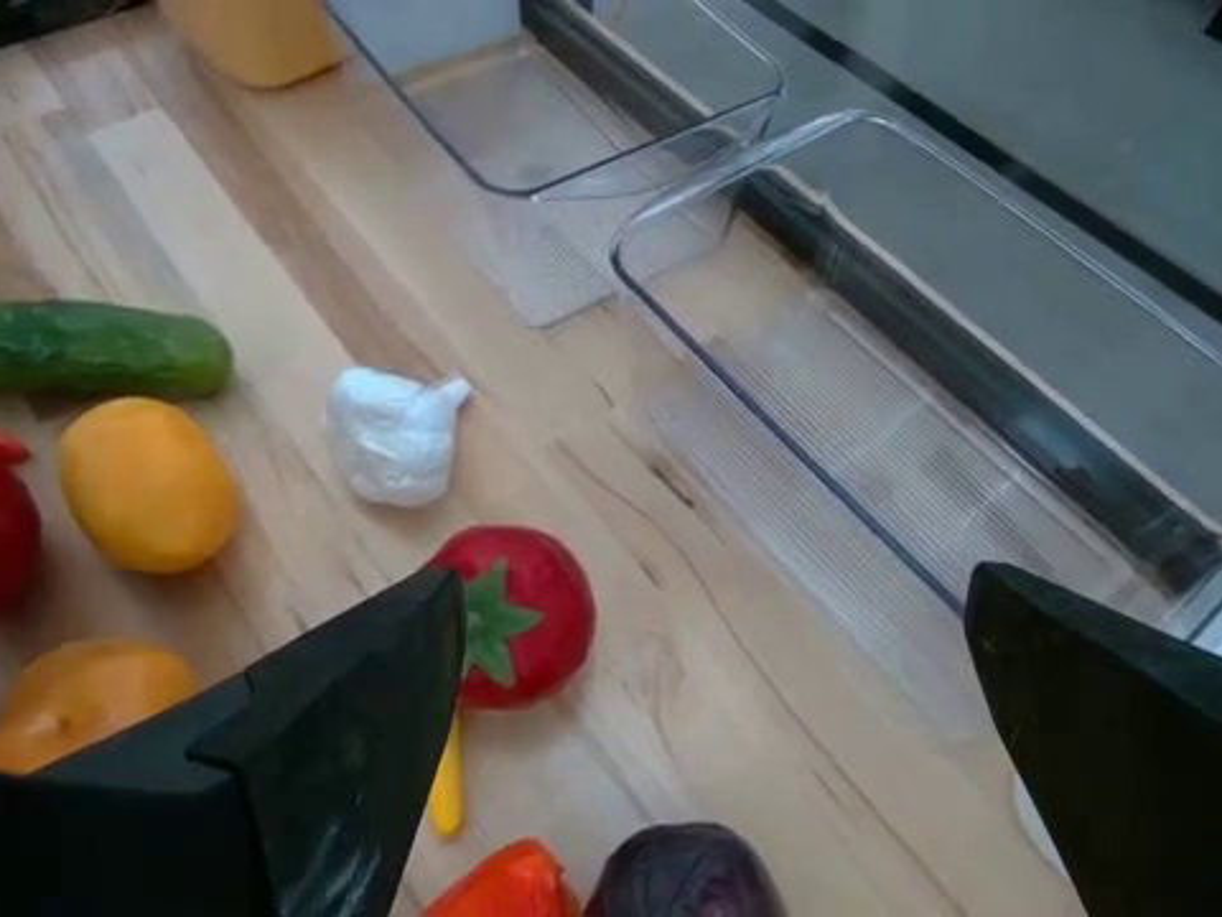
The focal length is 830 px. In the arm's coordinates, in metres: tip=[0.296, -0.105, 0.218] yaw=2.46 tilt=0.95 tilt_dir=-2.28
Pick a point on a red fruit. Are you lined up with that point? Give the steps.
Red fruit: pixel (525, 594)
Where the gripper would land if lowered straight down: (653, 842)
Gap right in the image ≈ -0.044 m
Gap up in the image ≈ 0.074 m
Image right, in the arm's axes = (cos(yaw), sin(yaw)) = (cos(2.46), sin(2.46)) = (-0.777, 0.630)
Image up, in the arm's axes = (-sin(yaw), cos(yaw)) = (-0.630, -0.777)
Move = gap right × image right + gap up × image up = -0.044 × (-0.777, 0.630) + 0.074 × (-0.630, -0.777) = (-0.012, -0.085) m
New position = tip + move = (0.296, -0.105) + (-0.012, -0.085) = (0.284, -0.190) m
Distance to move = √((-0.012)² + (-0.085)²) = 0.086 m
Lined up (within 0.02 m)? 0.086 ≥ 0.02, so no
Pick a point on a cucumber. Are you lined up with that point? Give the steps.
Cucumber: pixel (52, 345)
Where the gripper would land if lowered straight down: (653, 842)
Gap right in the image ≈ -0.260 m
Gap up in the image ≈ 0.196 m
Image right, in the arm's axes = (cos(yaw), sin(yaw)) = (cos(2.46), sin(2.46)) = (-0.777, 0.630)
Image up, in the arm's axes = (-sin(yaw), cos(yaw)) = (-0.630, -0.777)
Move = gap right × image right + gap up × image up = -0.260 × (-0.777, 0.630) + 0.196 × (-0.630, -0.777) = (0.079, -0.316) m
New position = tip + move = (0.296, -0.105) + (0.079, -0.316) = (0.375, -0.421) m
Distance to move = √(0.079² + (-0.316)²) = 0.326 m
Lined up (within 0.02 m)? 0.326 ≥ 0.02, so no
